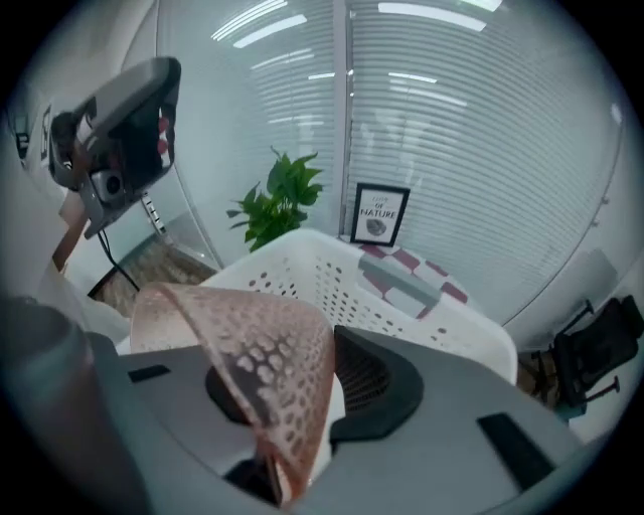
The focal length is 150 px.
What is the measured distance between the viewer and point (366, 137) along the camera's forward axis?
0.36 m

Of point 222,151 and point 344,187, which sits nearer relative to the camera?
point 344,187

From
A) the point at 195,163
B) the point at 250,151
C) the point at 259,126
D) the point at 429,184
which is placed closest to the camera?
the point at 429,184

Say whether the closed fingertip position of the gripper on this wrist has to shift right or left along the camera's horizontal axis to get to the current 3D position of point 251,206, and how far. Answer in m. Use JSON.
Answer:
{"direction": "left", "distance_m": 0.165}

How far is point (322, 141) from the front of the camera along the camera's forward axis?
0.42 metres

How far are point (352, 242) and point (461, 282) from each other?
1.666 ft

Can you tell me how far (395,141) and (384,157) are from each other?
0.06 metres

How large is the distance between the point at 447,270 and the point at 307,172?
61.9 cm

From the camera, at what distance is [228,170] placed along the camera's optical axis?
633 millimetres

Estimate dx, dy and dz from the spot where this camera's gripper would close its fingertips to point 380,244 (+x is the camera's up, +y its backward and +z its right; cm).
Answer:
(8.6, -39.3, 20.6)

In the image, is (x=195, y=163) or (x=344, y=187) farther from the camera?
(x=195, y=163)

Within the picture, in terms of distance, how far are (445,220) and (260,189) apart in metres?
0.74

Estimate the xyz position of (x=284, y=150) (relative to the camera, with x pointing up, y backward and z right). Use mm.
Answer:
(384, -487, -140)

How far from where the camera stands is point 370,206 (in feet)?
1.43

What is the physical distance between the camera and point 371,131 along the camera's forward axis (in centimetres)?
34.9

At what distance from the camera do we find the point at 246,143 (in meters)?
0.52

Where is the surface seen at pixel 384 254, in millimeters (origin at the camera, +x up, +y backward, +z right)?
(-1, -466, 200)

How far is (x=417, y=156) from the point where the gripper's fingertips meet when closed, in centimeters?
49.2

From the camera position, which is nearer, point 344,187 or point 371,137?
point 371,137

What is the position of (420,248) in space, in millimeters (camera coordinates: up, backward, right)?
(21, -511, 365)

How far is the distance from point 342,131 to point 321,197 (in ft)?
0.79

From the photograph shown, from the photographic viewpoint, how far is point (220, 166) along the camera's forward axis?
637 millimetres

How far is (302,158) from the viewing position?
30.7 cm

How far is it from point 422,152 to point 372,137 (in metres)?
0.15

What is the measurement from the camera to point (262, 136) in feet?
1.56

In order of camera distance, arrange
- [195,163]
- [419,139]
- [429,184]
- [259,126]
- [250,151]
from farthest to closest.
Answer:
1. [195,163]
2. [250,151]
3. [259,126]
4. [429,184]
5. [419,139]
